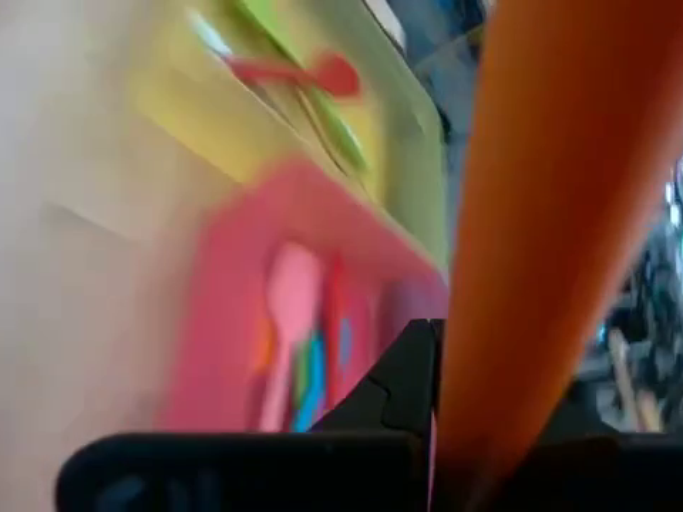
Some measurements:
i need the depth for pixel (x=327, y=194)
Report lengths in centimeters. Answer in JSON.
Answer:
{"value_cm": 26.8}
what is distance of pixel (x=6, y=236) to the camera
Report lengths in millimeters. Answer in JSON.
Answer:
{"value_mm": 189}
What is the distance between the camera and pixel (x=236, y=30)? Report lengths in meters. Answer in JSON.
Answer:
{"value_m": 0.331}
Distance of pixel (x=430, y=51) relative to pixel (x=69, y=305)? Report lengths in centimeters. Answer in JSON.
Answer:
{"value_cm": 333.9}
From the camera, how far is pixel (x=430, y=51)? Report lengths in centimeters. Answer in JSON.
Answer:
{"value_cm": 312.9}
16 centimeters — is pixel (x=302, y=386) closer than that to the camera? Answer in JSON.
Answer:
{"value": false}
